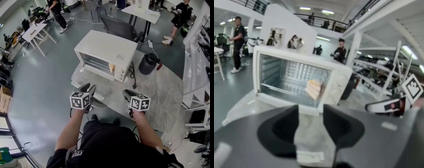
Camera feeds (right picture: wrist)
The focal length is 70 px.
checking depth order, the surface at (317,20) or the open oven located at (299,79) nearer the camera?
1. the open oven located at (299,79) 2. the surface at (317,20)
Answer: 1. the open oven located at (299,79)
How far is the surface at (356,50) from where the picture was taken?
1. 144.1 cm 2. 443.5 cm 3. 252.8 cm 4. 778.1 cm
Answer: 3. 252.8 cm
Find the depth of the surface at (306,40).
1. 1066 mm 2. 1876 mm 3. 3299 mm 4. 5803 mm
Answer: 3. 3299 mm
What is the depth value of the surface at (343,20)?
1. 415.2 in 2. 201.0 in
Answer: 2. 201.0 in
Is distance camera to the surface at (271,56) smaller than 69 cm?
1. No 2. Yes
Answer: 2. Yes
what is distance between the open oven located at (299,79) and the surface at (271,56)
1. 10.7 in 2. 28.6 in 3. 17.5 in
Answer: 1. 10.7 in
